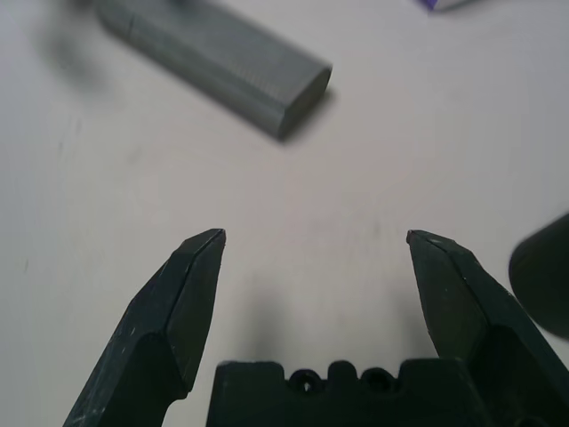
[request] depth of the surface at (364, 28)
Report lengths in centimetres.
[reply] 27.3 centimetres
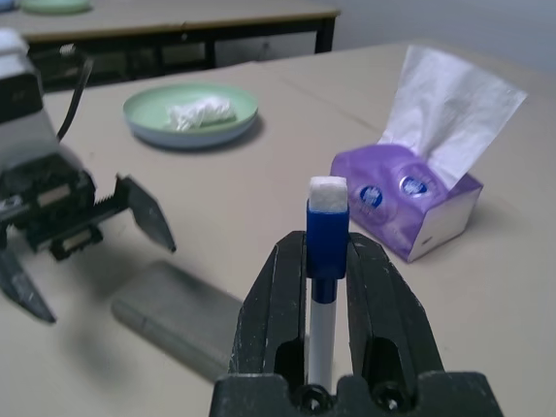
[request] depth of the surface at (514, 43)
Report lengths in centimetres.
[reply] 130.1 centimetres
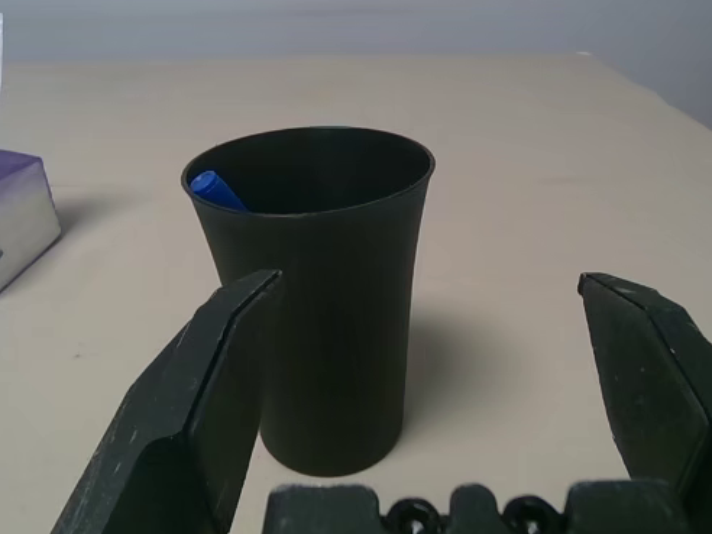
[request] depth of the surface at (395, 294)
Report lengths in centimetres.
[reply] 19.4 centimetres
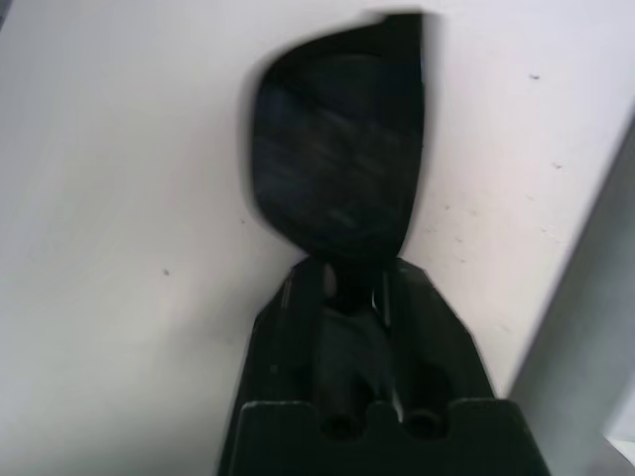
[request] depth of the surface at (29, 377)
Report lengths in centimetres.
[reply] 13.6 centimetres
